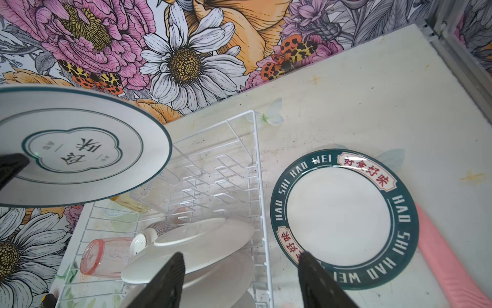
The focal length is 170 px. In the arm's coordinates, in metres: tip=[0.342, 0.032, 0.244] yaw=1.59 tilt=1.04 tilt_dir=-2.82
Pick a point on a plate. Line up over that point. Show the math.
Plate: at (344, 211)
Where the gripper would land: (305, 262)
Offset right in the image: about 0.072 m
Offset up in the image: about 0.067 m
Image right, in the arm's axes = (cos(yaw), sin(yaw)) = (cos(1.59), sin(1.59)) = (-0.019, 1.000)
Image up, in the arm's axes = (-sin(yaw), cos(yaw)) = (-1.000, -0.019)
Move = offset right * image right + offset up * image up = 0.072 * (-0.019, 1.000) + 0.067 * (-1.000, -0.019) = (-0.068, 0.071) m
Goal = tip + move = (0.342, 0.032) + (-0.068, 0.071) = (0.274, 0.103) m
Distance to move = sqrt((-0.068)^2 + 0.071^2) = 0.098 m
Already lined up (within 0.02 m)? 0.098 >= 0.02, so no
